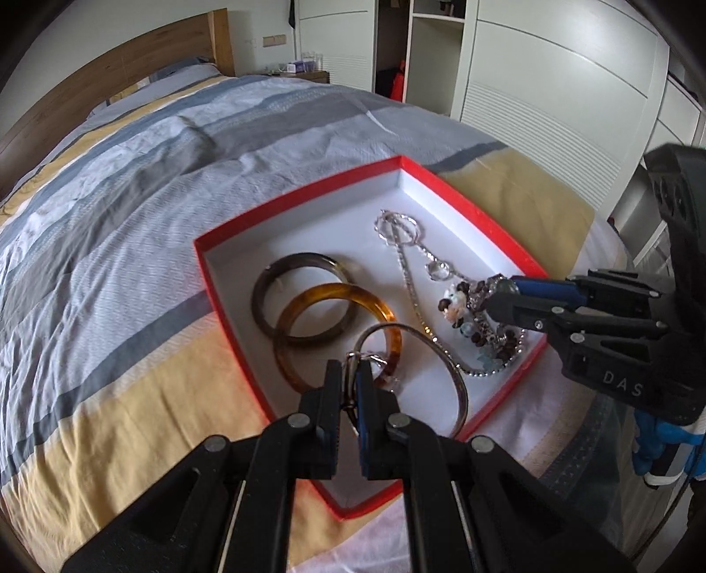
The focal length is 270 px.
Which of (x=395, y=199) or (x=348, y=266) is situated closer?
(x=348, y=266)

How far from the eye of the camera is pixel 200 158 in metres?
0.300

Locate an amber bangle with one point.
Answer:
(334,292)

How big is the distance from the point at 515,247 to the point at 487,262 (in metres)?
0.035

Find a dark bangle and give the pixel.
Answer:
(265, 287)

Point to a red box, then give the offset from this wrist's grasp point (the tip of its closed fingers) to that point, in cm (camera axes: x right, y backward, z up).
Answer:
(440, 185), offset (8.1, -8.6, 13.4)

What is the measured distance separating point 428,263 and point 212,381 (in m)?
0.183

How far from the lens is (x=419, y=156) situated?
0.291m

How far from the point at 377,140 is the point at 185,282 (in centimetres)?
28.8

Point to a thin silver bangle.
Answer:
(458, 378)

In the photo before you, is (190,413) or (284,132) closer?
(190,413)

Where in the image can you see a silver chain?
(407, 273)

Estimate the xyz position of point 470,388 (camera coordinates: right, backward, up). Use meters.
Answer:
(0.080, -0.159, -0.060)

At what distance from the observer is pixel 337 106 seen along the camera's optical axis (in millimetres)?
406

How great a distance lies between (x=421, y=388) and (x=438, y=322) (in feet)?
0.163

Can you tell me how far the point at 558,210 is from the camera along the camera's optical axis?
255 mm

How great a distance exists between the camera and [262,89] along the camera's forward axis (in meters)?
0.560

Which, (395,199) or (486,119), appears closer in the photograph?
(395,199)

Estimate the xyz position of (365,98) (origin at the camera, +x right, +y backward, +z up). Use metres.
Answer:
(0.031, -0.437, 0.398)

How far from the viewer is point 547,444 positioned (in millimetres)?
121

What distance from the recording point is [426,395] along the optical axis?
158mm

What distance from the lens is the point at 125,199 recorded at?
0.886 feet
